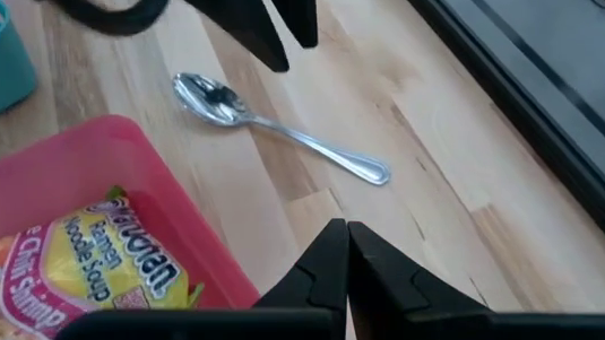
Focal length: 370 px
Seen from the camera, the dark frame rail located at column 494, row 70 lies at a depth of 34 cm.
The spot at column 57, row 200 lies at roughly 23 cm from the camera.
The real-world distance between the dark frame rail located at column 494, row 70 and the spot at column 175, row 241 is approximately 31 cm.
The Euclidean distance from the spot at column 530, row 238 to the spot at column 57, row 200 measures 33 cm.
The vector from the spot at column 509, row 173 to the spot at column 83, row 96 has a length of 35 cm.
In the real scene, the spot at column 317, row 195 and the spot at column 120, row 58 are separated by 21 cm, point to point.
